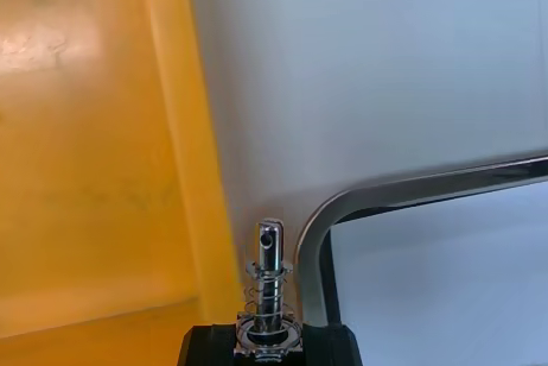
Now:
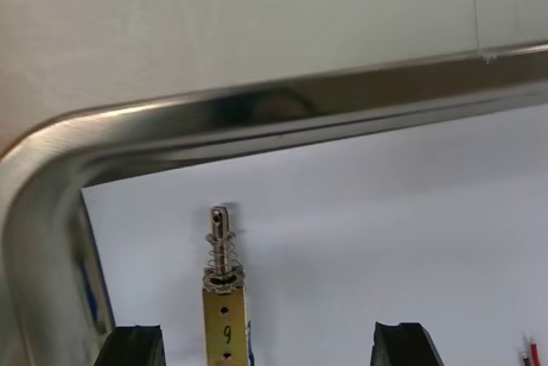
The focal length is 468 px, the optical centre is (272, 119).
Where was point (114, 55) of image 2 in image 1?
[343, 147]
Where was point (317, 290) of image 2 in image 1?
[452, 287]
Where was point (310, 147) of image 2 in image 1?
[451, 200]
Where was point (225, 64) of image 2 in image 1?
[405, 152]
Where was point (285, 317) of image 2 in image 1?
[433, 304]
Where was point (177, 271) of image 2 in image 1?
[373, 275]
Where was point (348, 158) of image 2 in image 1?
[472, 207]
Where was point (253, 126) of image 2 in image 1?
[443, 194]
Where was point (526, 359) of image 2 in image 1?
out of view
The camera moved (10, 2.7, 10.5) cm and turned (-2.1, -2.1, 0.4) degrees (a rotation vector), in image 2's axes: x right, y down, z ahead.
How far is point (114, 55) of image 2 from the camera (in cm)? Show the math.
Same point in image 1: (343, 147)
Lens distortion: small
Without the rotation = (343, 147) rotated by (2.1, 2.1, -0.4) degrees = (361, 129)
Parallax in x = 361 - 114 = 247 px
Pixels from centre = 361 - 272 = 89 px
Depth = (focal length * move right - pixels from centre * move ahead) / parallax = (468 * 10 - 89 * 10.5) / 247 = (4680 - 934.5) / 247 = 3745.5 / 247 = 15.2 cm
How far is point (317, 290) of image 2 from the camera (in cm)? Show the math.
Same point in image 1: (452, 287)
Lens distortion: small
Without the rotation = (452, 287) rotated by (2.1, 2.1, -0.4) degrees = (471, 269)
Parallax in x = 471 - 317 = 154 px
Pixels from centre = 471 - 272 = 199 px
Depth = (focal length * move right - pixels from centre * move ahead) / parallax = (468 * 10 - 199 * 10.5) / 154 = (4680 - 2089.5) / 154 = 2590.5 / 154 = 16.8 cm
